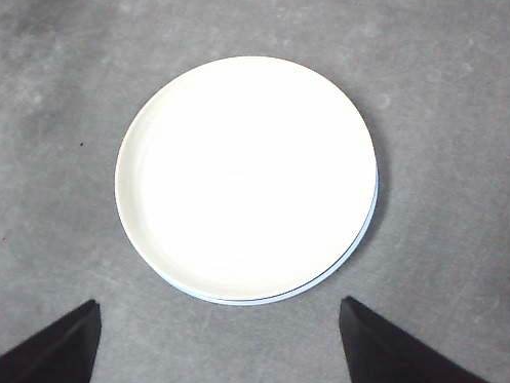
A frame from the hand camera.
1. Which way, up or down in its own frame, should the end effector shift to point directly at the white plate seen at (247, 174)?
down
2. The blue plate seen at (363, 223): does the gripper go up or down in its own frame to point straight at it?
down
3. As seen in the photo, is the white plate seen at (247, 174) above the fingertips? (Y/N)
Y.
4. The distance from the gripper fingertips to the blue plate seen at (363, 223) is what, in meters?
0.236
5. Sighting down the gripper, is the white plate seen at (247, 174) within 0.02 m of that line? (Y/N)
N.
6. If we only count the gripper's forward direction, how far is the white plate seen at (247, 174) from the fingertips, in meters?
0.269
